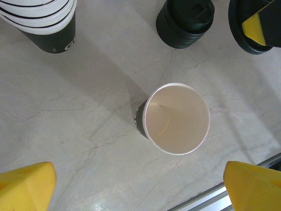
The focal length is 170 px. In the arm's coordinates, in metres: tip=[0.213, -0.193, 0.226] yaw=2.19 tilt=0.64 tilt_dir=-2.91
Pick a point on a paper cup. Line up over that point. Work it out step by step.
Paper cup: pixel (175, 118)
Spot straight below the gripper: (106, 142)
Error right in the picture: about 0.112 m
Error up in the picture: about 0.038 m
Picture right, in the arm's axes = (cos(yaw), sin(yaw)) = (cos(2.19), sin(2.19)) = (-0.580, 0.814)
Picture up, in the arm's axes = (-sin(yaw), cos(yaw)) = (-0.814, -0.580)
Move = error right * picture right + error up * picture up = 0.112 * (-0.580, 0.814) + 0.038 * (-0.814, -0.580) = (-0.096, 0.069) m
Goal = tip + move = (0.213, -0.193) + (-0.096, 0.069) = (0.117, -0.124) m
Distance to move = sqrt((-0.096)^2 + 0.069^2) = 0.118 m
Lined up to begin with (within 0.02 m)? 0.118 >= 0.02, so no
